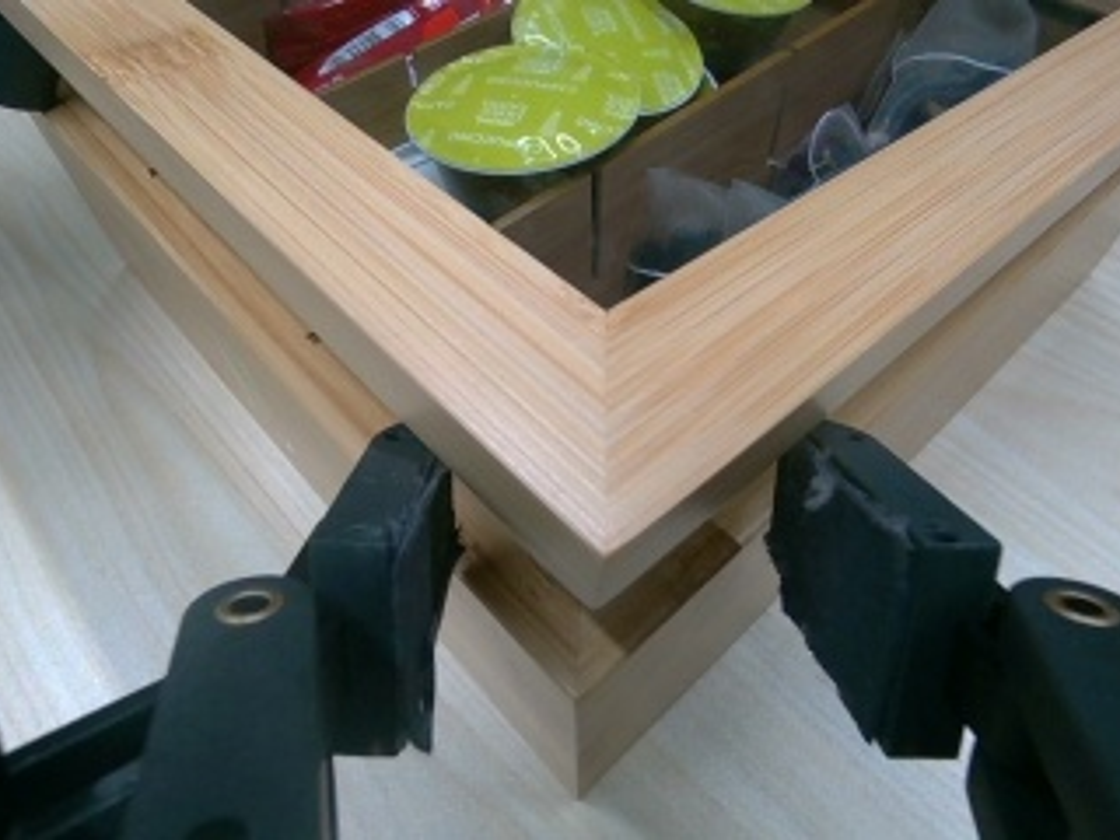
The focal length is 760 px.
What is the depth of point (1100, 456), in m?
0.205
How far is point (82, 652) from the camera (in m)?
0.183
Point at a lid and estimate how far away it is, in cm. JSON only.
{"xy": [519, 110], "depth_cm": 16.7}
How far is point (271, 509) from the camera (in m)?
0.204
